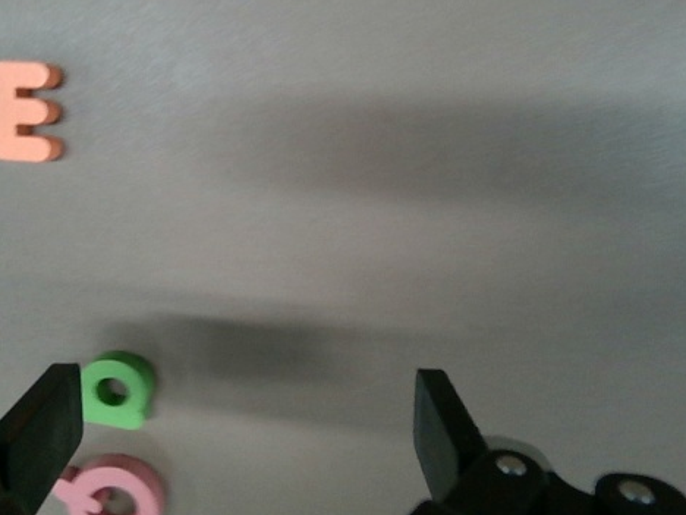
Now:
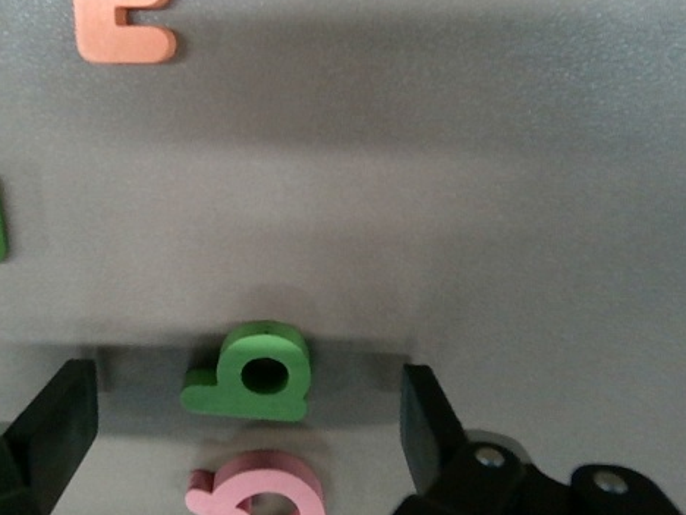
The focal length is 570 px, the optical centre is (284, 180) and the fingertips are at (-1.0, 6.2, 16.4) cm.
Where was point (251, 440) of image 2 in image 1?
[108, 444]
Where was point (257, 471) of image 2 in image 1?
[106, 468]
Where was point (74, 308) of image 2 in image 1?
out of view
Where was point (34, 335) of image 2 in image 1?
out of view
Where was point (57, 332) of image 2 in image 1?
out of view
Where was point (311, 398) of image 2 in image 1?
[149, 412]
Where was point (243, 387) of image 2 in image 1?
[97, 399]
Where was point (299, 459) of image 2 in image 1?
[140, 461]
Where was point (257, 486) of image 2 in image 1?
[106, 481]
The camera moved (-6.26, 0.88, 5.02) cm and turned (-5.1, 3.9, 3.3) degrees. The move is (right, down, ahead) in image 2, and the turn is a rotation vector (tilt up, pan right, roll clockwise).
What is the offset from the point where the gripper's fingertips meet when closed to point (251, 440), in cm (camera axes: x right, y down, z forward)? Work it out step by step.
In image 1: (108, 444)
Lens distortion: small
Corrected for the turn = (108, 444) rotated by (5.1, -3.9, -3.3) degrees = (86, 400)
Shift in x = 86 − 251 = -165 px
Pixels from centre = 86 − 284 = -198 px
Depth = (focal length × move right − pixels from centre × move ahead) / shift = (570 × (-6.26) − (-198) × 5.02) / (-165) = (-3568.2 − (-993.96)) / (-165) = -2574.24 / (-165) = 15.6 cm
Right of the camera = (x − centre x) × depth / focal length = (251 − 284) × 15.6 / 570 = -0.9 cm
Down from the camera = (y − centre y) × depth / focal length = (440 − 180) × 15.6 / 570 = 7.1 cm
Offset = (right, down, depth) − fingertips = (-0.9, 7.1, 15.6) − (-1.0, 6.2, 16.4) = (0.1, 0.9, -0.8) cm
Between the fingers? yes
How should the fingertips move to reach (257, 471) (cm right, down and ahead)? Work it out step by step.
In image 1: (106, 468)
Lens distortion: small
Corrected for the turn = (106, 468) rotated by (5.1, -3.9, -3.3) degrees = (86, 423)
Shift in x = 86 − 257 = -171 px
Pixels from centre = 86 − 284 = -198 px
Depth = (focal length × move right − pixels from centre × move ahead) / shift = (570 × (-6.26) − (-198) × 5.02) / (-171) = (-3568.2 − (-993.96)) / (-171) = -2574.24 / (-171) = 15.1 cm
Right of the camera = (x − centre x) × depth / focal length = (257 − 284) × 15.1 / 570 = -0.7 cm
Down from the camera = (y − centre y) × depth / focal length = (471 − 180) × 15.1 / 570 = 7.7 cm
Offset = (right, down, depth) − fingertips = (-0.7, 7.7, 15.1) − (-1.0, 6.2, 16.4) = (0.3, 1.5, -1.3) cm
Between the fingers? maybe
